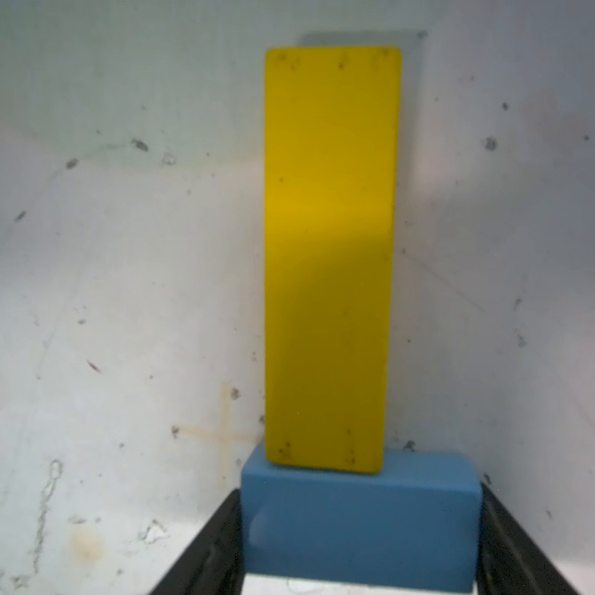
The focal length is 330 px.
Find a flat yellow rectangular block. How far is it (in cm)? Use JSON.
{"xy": [332, 257], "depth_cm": 7.5}
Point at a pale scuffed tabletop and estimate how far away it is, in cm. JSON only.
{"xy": [74, 257], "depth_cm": 9.8}
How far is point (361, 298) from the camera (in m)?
0.07
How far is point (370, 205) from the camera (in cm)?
7.2
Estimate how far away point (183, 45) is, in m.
0.09
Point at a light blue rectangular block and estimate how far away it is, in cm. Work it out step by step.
Location: (357, 535)
Opposite edges: (242, 508), (478, 525)
Apparent size = √((478 - 242)² + (525 - 508)²) = 237 px
Real size ≈ 5.6 cm
Distance from the camera = focal length × real size / apparent size = 330 × 5.6 / 237 = 7.8 cm
